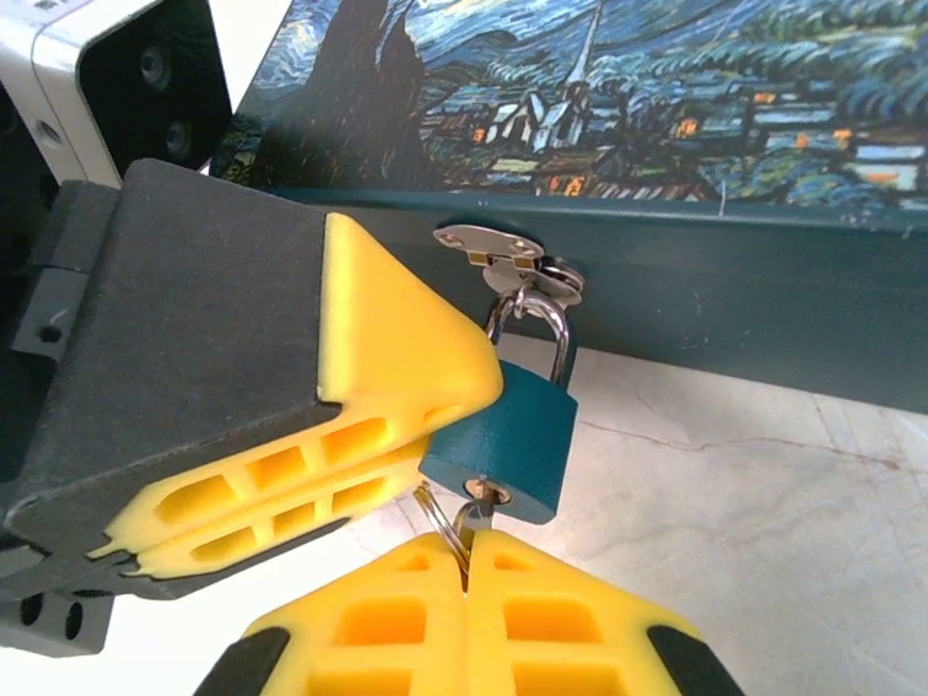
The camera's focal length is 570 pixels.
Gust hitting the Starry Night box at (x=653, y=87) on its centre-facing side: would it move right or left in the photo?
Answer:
right
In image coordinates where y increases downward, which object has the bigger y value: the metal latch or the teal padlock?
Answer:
the teal padlock
